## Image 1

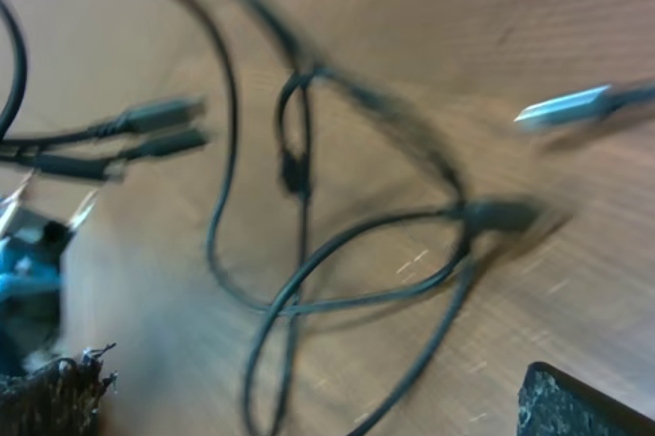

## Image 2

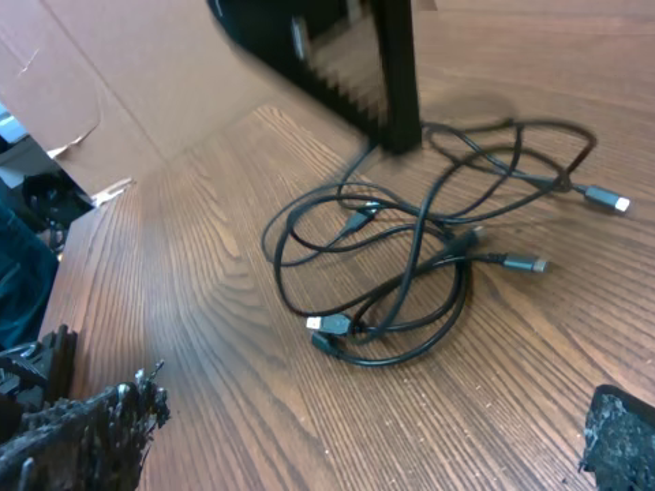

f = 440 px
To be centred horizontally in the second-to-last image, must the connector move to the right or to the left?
Left.
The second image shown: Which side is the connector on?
Right.
